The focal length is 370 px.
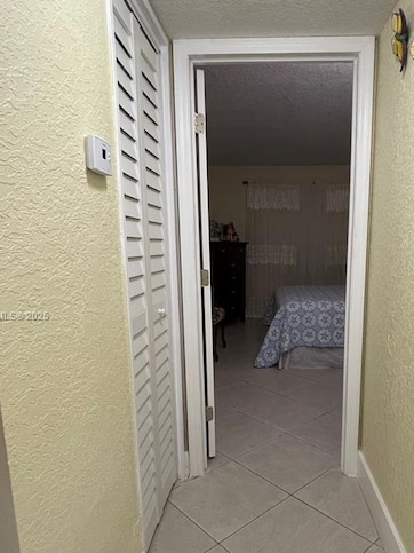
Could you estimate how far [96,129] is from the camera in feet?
3.52

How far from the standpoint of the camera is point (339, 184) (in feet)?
17.7

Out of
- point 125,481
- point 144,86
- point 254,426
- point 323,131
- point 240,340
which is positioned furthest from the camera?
point 240,340

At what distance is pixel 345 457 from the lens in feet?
5.79

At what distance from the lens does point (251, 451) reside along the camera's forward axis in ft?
6.83

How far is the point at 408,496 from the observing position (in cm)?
109

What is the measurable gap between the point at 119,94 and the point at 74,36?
12.1 inches

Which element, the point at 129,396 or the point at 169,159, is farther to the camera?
the point at 169,159

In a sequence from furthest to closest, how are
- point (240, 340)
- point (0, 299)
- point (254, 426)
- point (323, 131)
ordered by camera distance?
1. point (240, 340)
2. point (323, 131)
3. point (254, 426)
4. point (0, 299)

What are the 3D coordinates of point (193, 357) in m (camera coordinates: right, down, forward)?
(-0.05, 0.42, 1.84)

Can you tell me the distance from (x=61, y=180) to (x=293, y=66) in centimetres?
197

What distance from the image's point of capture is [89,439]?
94 centimetres

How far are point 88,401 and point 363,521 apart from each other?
1341 mm

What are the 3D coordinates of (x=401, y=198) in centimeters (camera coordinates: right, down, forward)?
(73, -28, 131)

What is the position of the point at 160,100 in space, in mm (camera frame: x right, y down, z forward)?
(-176, -746, 1761)

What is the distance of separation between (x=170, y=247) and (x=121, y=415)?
2.81 feet

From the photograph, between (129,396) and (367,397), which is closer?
(129,396)

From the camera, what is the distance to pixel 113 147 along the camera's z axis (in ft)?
3.86

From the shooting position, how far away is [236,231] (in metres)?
5.70

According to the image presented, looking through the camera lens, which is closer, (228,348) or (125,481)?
(125,481)

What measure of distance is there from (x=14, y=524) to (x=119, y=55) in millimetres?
1283

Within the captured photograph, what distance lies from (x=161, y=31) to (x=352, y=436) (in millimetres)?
2052

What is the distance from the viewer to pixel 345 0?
1.41 m
